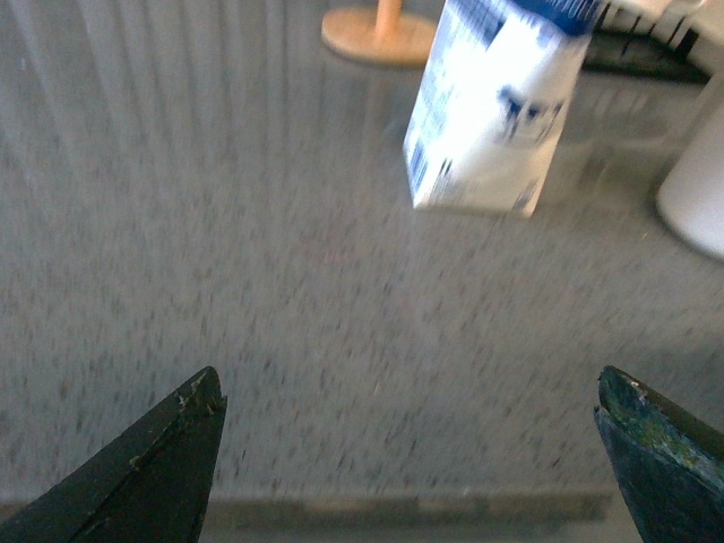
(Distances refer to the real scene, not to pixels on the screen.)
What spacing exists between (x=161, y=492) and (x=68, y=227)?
0.627 feet

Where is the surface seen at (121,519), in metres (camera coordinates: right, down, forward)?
(-0.035, 0.035, 0.065)

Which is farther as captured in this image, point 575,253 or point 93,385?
point 575,253

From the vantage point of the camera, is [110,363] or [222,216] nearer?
[110,363]

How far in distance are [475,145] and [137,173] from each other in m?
0.188

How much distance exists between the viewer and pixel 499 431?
175 mm

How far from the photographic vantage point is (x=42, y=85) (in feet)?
1.029

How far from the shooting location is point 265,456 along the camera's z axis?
0.157m

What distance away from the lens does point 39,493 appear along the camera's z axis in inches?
5.53

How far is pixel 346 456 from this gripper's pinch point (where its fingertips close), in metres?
0.074

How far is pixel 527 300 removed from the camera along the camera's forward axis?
8.97 inches

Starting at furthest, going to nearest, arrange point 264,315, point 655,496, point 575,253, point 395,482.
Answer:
point 575,253 > point 264,315 > point 395,482 > point 655,496

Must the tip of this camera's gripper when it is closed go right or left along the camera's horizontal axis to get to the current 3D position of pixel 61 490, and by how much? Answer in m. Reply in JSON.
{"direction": "left", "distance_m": 0.052}

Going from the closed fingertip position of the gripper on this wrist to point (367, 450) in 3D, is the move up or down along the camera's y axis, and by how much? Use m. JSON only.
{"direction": "down", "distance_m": 0.041}

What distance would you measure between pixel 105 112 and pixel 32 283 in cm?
15.8

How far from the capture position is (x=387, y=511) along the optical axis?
150 millimetres

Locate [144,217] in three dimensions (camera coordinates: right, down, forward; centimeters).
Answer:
(-11.2, -3.1, 23.2)

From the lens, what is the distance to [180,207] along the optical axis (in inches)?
9.51

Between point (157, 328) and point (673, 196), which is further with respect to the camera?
point (673, 196)

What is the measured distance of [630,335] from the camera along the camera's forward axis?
0.721 feet

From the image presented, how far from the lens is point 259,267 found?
218 millimetres

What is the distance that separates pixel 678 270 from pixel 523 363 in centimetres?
13.6

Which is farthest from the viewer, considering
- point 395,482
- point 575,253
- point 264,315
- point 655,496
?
point 575,253

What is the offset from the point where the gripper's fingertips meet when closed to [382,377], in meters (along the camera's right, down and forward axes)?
(0.000, 0.019, 0.083)

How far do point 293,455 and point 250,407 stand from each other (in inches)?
0.96

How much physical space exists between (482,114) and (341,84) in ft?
0.662

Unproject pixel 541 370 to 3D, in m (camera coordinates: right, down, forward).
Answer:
(0.079, 0.041, 0.198)
